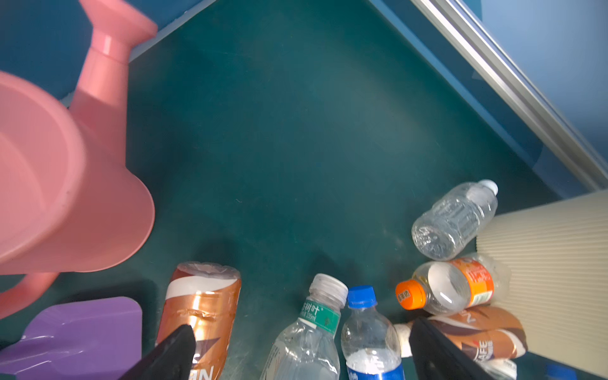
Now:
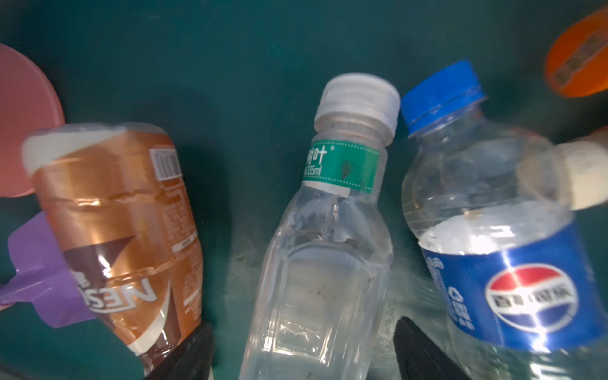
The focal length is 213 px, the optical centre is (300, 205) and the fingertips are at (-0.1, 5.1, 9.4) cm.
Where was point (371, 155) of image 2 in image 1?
[335, 315]
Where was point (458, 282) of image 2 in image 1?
out of view
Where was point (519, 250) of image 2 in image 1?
[385, 374]
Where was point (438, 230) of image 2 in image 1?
[355, 356]
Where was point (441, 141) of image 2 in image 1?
[361, 313]
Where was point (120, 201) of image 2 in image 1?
[222, 317]
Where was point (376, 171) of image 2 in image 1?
[336, 324]
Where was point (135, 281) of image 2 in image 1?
[208, 367]
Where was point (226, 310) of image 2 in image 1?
out of view
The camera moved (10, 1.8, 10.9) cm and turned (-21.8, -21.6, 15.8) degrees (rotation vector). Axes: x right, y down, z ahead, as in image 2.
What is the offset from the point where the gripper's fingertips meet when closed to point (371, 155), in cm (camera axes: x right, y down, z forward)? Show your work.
In image 1: (335, 315)
Lens distortion: small
With the camera's turn undone = (335, 315) rotated by (21.8, 21.6, -15.8) degrees = (439, 210)
Disparity in x = 439 - 371 = 68 px
Pixels from centre = 439 - 300 = 139 px
Depth = (focal length · move right - pixels from centre · move ahead) / disparity = (213 · 10 - 139 · 10.9) / 68 = (2130 - 1515.1) / 68 = 614.9 / 68 = 9.0 cm
Right of the camera = (x - centre x) · depth / focal length = (371 - 300) · 9.0 / 213 = 3.0 cm
Down from the camera = (y - centre y) · depth / focal length = (155 - 205) · 9.0 / 213 = -2.1 cm
Offset = (right, down, depth) - fingertips = (3.0, -2.1, 9.0) - (-0.1, 5.1, 9.4) = (3.1, -7.2, -0.4) cm
Would closing now pinch that exact spot? no
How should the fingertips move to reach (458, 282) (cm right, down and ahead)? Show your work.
In image 1: out of view, so can't triangulate
Depth ≈ 9.5 cm
Right of the camera ≈ 7.1 cm
Down from the camera ≈ 3.2 cm
Offset = (right, down, depth) - fingertips = (7.1, 3.2, 9.5) - (-0.1, 5.1, 9.4) = (7.2, -1.9, 0.1) cm
Would closing now pinch that exact spot? no
